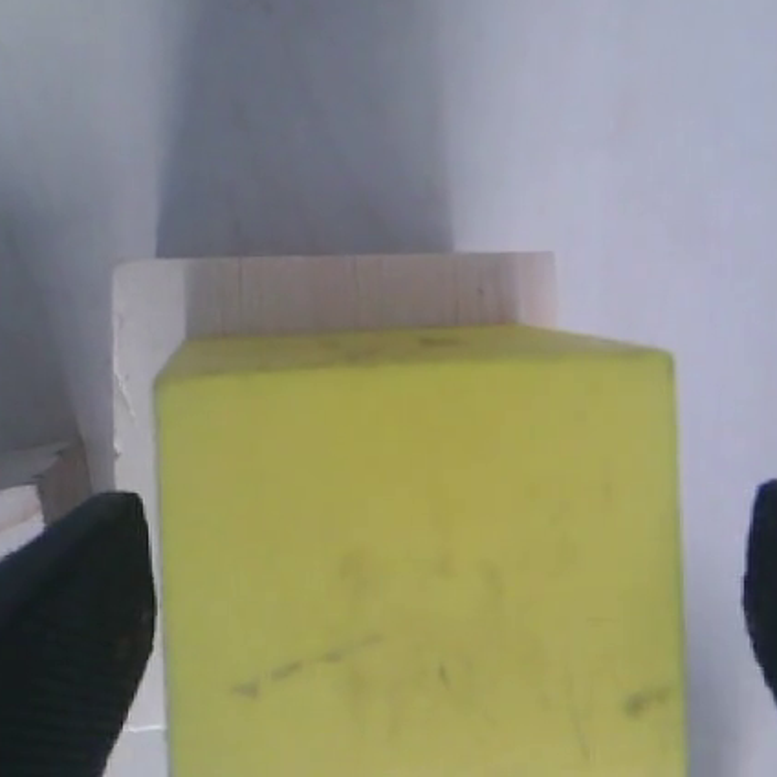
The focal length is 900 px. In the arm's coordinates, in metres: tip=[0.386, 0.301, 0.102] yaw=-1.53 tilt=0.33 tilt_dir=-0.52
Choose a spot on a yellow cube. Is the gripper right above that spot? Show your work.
Yellow cube: at (418, 525)
Going straight down, the gripper lands at: (450, 555)
Gap right in the picture ≈ -0.008 m
Gap up in the picture ≈ 0.010 m
Picture right, in the arm's axes = (cos(yaw), sin(yaw)) = (cos(-1.53), sin(-1.53)) = (0.041, -0.999)
Picture up, in the arm's axes = (-sin(yaw), cos(yaw)) = (0.999, 0.041)
Move = gap right × picture right + gap up × picture up = -0.008 × (0.041, -0.999) + 0.010 × (0.999, 0.041) = (0.010, 0.008) m
Goal = tip + move = (0.386, 0.301) + (0.010, 0.008) = (0.396, 0.309) m
Distance to move = √(0.010² + 0.008²) = 0.013 m
Lined up (within 0.02 m)? 0.013 < 0.02, so yes
